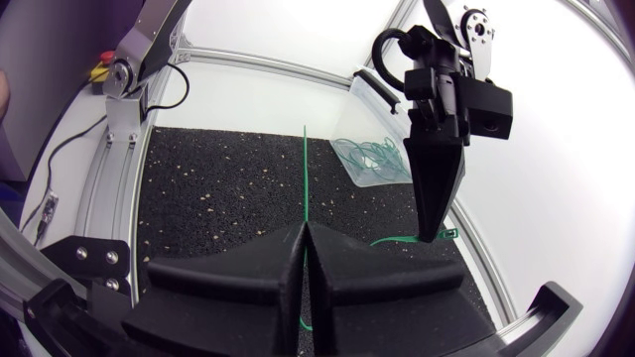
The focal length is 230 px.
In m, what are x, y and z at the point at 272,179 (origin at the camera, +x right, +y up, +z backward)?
(-0.056, -0.020, -0.350)

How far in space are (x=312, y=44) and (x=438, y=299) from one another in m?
0.805

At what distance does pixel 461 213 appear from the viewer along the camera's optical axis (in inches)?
19.53

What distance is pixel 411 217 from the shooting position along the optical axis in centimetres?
42.7

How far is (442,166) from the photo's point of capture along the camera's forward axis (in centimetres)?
15.5

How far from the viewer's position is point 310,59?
747 mm

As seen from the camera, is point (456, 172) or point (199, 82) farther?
point (199, 82)

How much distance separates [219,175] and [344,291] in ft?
1.012

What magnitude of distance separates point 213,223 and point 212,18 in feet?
1.967

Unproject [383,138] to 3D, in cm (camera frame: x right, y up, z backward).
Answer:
(12.2, 4.7, -35.1)

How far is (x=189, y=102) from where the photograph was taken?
415 millimetres

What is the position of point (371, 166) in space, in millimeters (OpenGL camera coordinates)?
(121, 2, -420)

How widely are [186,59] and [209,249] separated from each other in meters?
0.554

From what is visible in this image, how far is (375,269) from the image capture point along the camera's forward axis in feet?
0.143

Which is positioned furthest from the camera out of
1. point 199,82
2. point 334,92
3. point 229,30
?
point 334,92

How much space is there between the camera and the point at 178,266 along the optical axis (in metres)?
0.038

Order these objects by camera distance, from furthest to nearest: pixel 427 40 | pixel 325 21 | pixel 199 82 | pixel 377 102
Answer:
1. pixel 325 21
2. pixel 199 82
3. pixel 377 102
4. pixel 427 40

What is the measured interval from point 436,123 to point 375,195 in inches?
11.75

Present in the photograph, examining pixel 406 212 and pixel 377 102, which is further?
pixel 406 212

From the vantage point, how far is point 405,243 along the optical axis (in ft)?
1.204

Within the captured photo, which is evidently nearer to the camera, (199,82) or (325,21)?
(199,82)

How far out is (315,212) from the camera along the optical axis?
339 millimetres

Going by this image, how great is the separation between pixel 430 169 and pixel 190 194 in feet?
0.914
